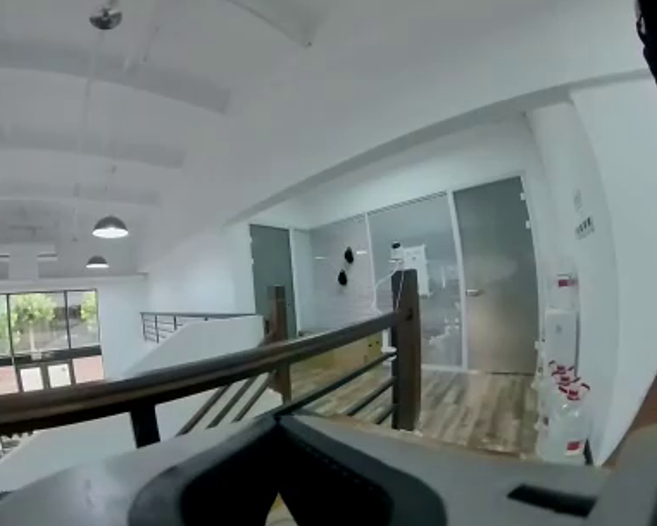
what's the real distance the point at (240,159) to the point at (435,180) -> Approximately 105.7 inches.
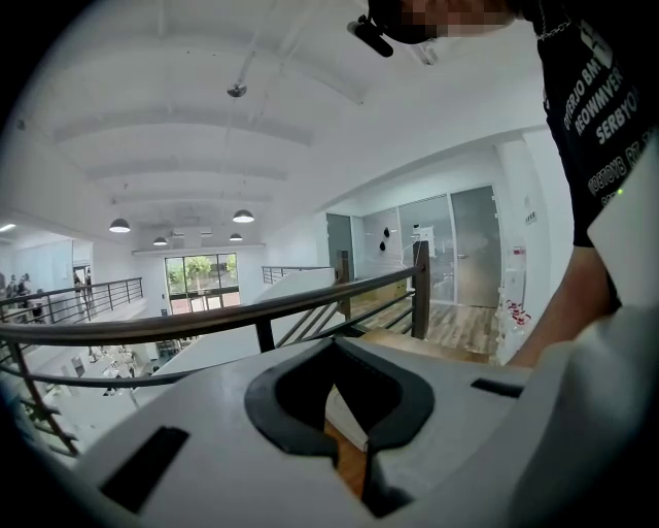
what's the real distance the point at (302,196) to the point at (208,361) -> Approximately 142.9 inches.
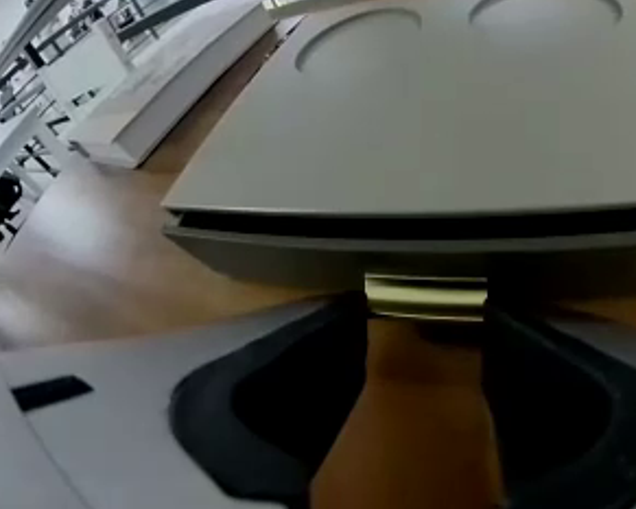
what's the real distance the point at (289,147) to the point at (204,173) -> Approximately 1.8 inches.
